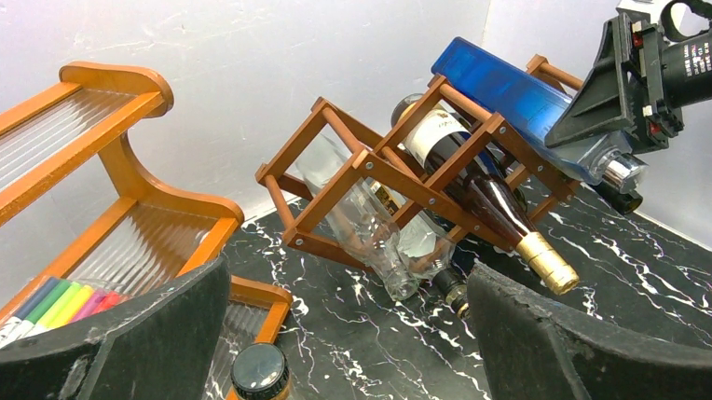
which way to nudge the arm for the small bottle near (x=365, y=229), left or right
Right
